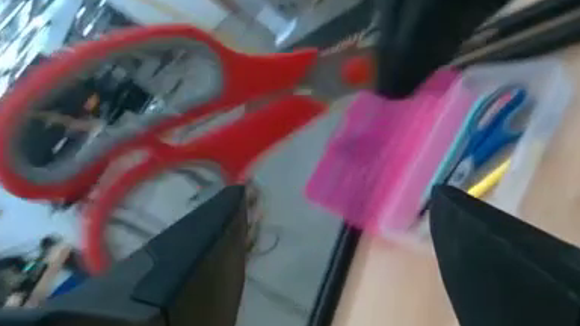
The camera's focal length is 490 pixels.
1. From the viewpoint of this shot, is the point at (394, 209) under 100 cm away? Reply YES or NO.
YES.
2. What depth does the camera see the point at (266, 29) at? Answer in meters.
About 4.818 m.
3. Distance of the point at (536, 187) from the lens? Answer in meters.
About 0.434 m.
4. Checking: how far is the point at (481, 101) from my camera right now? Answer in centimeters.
About 53.0 cm.
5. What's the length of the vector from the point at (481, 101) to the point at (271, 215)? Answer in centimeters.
About 233.7 cm.
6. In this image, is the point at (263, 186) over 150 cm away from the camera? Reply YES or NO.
YES.
